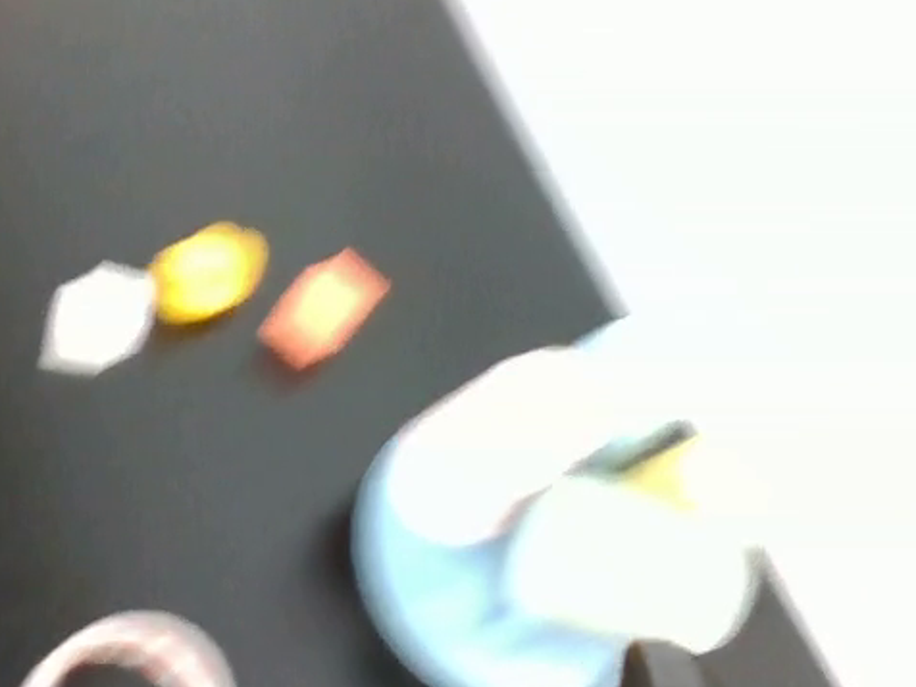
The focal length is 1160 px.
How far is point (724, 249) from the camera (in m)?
0.816
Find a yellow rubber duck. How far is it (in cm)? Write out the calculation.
Location: (210, 270)
Edges: (191, 237), (228, 311)
Size in pixels = √((228 - 191)² + (311 - 237)²) = 83 px
Physical size ≈ 4.8 cm
Depth = focal length · physical size / size in pixels = 1160 · 4.8 / 83 = 67.1 cm
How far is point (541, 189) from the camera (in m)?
0.834
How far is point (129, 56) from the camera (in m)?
0.732
